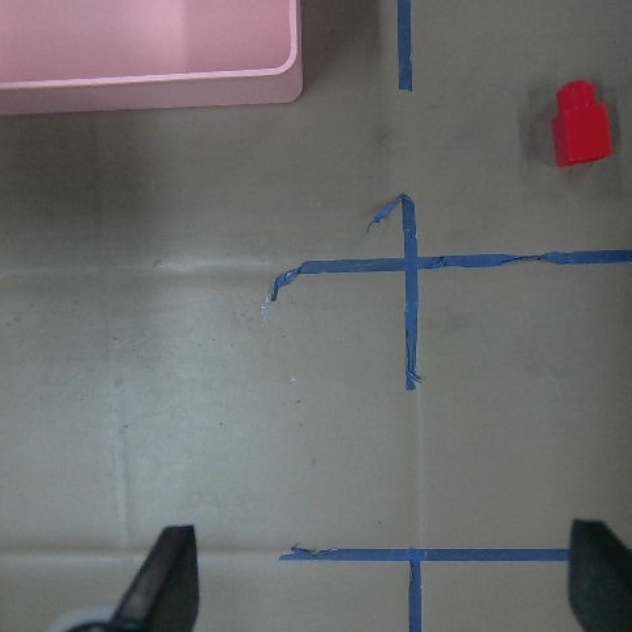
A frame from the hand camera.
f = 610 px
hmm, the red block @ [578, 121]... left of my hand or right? Right
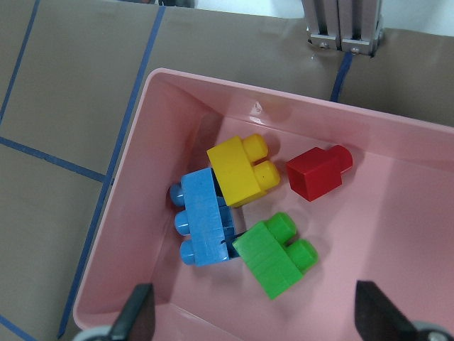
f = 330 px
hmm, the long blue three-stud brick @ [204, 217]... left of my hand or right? Left
